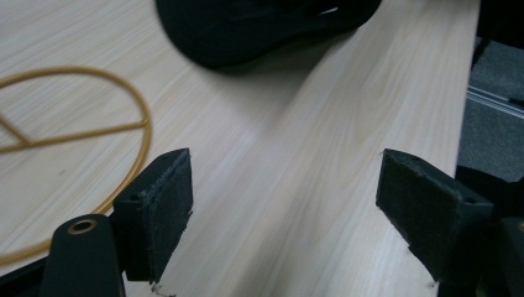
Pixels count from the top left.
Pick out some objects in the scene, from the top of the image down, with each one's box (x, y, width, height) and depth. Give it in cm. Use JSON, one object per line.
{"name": "black cap", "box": [156, 0, 225, 68], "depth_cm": 24.7}
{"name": "gold metal ring", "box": [0, 66, 152, 200], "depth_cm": 18.4}

